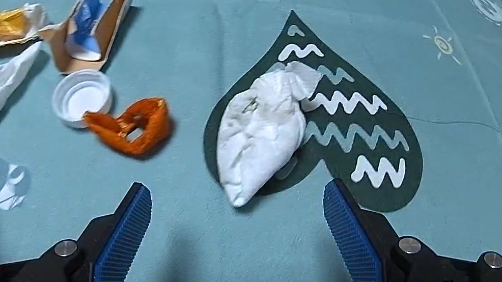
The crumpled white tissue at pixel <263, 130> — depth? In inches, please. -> It's 6.6in away.
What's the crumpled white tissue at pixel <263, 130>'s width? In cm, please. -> Around 4.8cm across.
